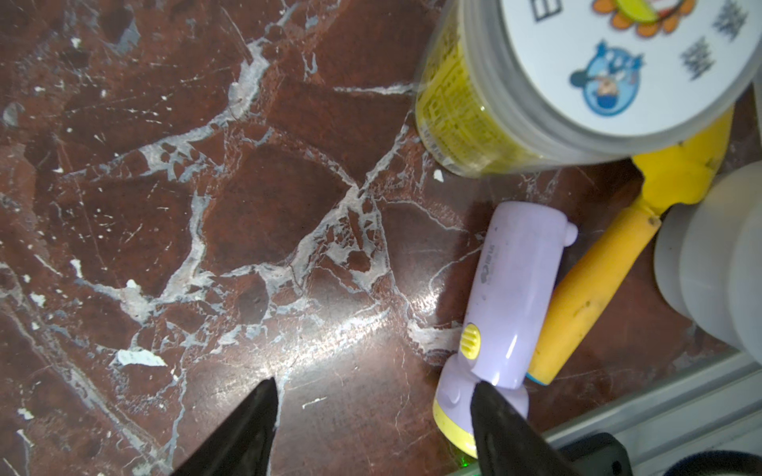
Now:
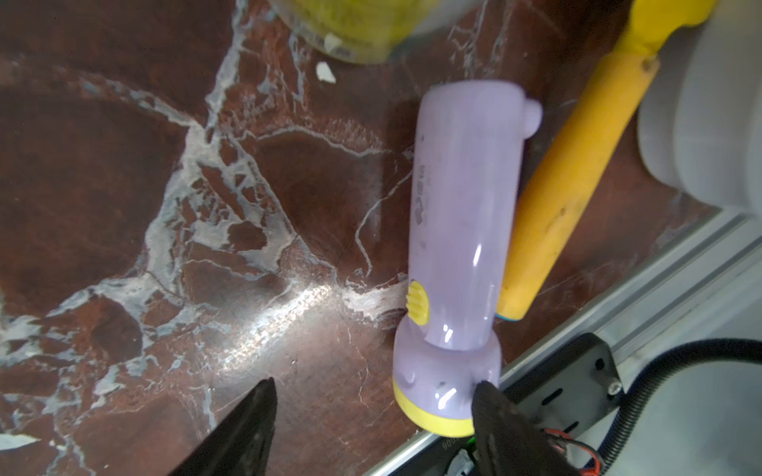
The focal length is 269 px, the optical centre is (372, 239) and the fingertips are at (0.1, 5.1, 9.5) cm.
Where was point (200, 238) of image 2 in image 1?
[330, 253]
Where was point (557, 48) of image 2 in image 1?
[592, 194]
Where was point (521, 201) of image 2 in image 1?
[557, 289]
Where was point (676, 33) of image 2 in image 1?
[675, 206]
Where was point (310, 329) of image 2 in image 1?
[376, 344]
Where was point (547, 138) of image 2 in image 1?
[580, 251]
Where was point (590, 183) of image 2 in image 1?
[610, 289]
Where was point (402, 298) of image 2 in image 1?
[451, 342]
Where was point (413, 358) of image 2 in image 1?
[459, 383]
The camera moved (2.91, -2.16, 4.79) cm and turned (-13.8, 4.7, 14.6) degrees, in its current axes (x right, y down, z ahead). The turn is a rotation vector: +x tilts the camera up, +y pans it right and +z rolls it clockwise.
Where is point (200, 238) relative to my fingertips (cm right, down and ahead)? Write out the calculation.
Same point in image 1: (330, 253)
Lens distortion: small
Without the rotation = (330, 253) rotated by (13.8, -4.7, -14.6) degrees = (303, 201)
Parallax in x = 303 - 200 = 103 px
Pixels from centre = 303 - 372 = -69 px
Depth = (focal length * move right - pixels from centre * move ahead) / parallax = (269 * 2.91 - (-69) * 4.79) / 103 = (782.79 - (-330.51)) / 103 = 1113.3 / 103 = 10.8 cm
Right of the camera = (x - centre x) * depth / focal length = (200 - 372) * 10.8 / 269 = -6.9 cm
Down from the camera = (y - centre y) * depth / focal length = (238 - 239) * 10.8 / 269 = 0.0 cm
From the fingertips = (right, down, depth) - fingertips = (-6.9, 0.0, 10.8) - (0.1, 5.1, 9.5) = (-7.0, -5.1, 1.3) cm
Is that point where the fingertips would close? no
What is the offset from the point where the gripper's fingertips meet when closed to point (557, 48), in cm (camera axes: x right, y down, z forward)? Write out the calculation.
Same point in image 1: (592, 194)
Lens distortion: small, but non-square pixels can throw off triangulation
Estimated depth ≈ 11.2 cm
Right of the camera ≈ 7.7 cm
Down from the camera ≈ -7.4 cm
From the fingertips = (right, down, depth) - fingertips = (7.7, -7.4, 11.2) - (0.1, 5.1, 9.5) = (7.6, -12.5, 1.7) cm
Is that point where the fingertips would close? no
